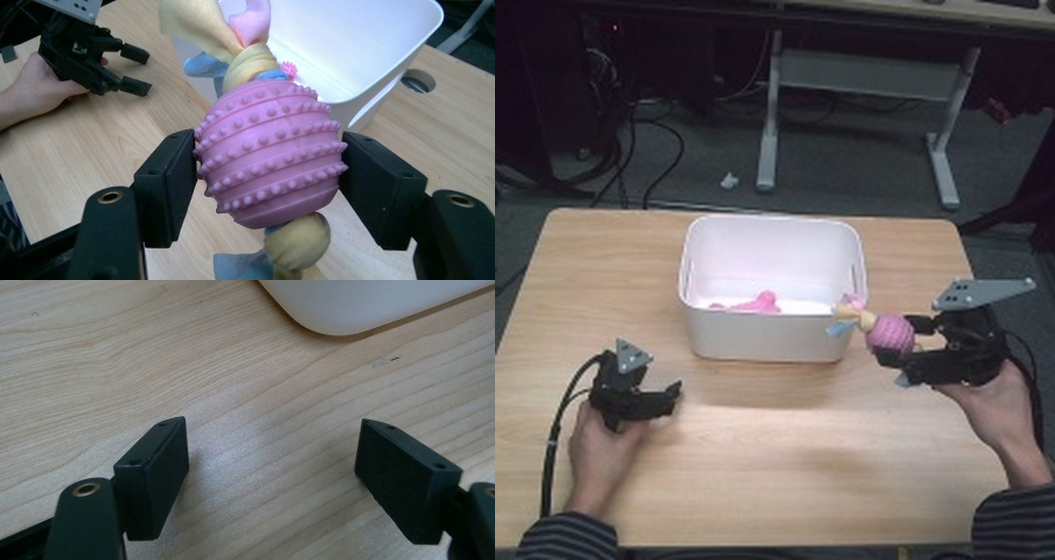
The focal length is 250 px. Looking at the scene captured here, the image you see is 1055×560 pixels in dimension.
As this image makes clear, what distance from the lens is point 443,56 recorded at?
1.308ft

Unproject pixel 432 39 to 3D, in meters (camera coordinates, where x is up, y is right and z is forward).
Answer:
(0.566, 1.041, 1.413)

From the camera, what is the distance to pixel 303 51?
0.387 meters

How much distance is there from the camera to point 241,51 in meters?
0.105

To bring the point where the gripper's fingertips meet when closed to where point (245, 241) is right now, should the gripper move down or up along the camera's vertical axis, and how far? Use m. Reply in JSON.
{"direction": "down", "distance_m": 0.101}

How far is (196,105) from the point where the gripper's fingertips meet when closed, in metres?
0.274

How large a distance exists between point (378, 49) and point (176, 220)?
1.009ft

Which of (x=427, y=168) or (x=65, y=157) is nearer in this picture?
(x=427, y=168)

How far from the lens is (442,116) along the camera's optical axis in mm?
340

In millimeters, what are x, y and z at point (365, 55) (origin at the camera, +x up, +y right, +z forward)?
(104, 147, 311)

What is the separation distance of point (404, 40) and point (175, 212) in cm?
29.4

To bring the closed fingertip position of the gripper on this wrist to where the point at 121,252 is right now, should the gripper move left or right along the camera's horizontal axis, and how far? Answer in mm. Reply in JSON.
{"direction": "left", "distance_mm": 34}

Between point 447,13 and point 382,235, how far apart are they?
2.027 metres

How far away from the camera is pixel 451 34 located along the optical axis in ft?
4.673

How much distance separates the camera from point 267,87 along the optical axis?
0.087 meters

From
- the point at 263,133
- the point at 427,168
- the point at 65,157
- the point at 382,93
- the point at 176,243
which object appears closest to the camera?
the point at 263,133

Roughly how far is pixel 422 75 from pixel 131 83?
1.407 feet

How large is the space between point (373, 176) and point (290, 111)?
0.107 feet

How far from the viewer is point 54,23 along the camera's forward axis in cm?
29.3

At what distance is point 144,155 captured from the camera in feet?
1.074

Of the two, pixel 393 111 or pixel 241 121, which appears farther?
pixel 393 111

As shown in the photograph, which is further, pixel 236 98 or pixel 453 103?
pixel 453 103

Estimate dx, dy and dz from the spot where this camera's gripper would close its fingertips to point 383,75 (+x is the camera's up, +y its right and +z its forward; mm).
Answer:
(53, 89, 69)

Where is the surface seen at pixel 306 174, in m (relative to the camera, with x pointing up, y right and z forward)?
(-0.011, 0.018, 0.077)

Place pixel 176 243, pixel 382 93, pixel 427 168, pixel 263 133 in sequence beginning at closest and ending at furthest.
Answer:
pixel 263 133
pixel 382 93
pixel 176 243
pixel 427 168

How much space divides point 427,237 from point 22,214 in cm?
39.2

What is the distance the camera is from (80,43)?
1.046ft
